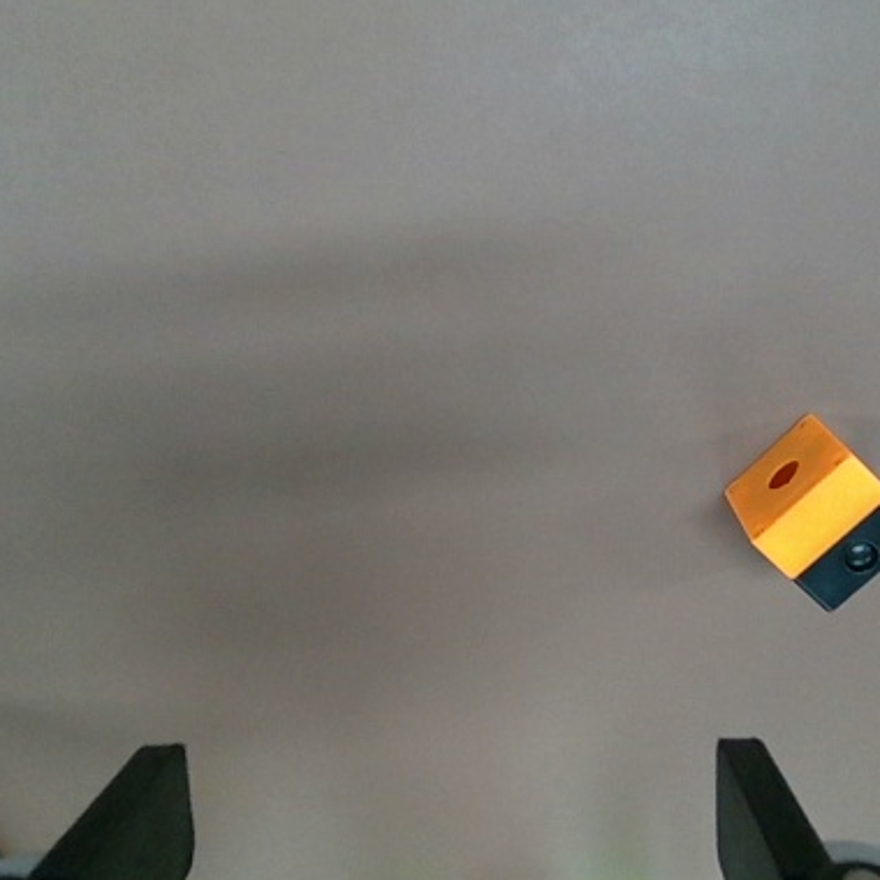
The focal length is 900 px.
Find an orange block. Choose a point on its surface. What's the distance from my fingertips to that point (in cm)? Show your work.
Where the fingertips would meet: pixel (453, 753), depth ≈ 16.4 cm
Orange block: pixel (809, 492), depth ≈ 47.1 cm
Forward = object depth - fingertip depth = 47.1 - 16.4 = 30.7 cm
Right of the fingertips ≈ 16.7 cm
Down from the fingertips ≈ -2.6 cm
Total distance = √(forward² + right² + down²) = √(30.7² + 16.7² + (-2.6)²) = 35.0 cm
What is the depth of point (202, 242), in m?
0.504
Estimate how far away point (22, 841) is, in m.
0.640
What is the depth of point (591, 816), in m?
0.629
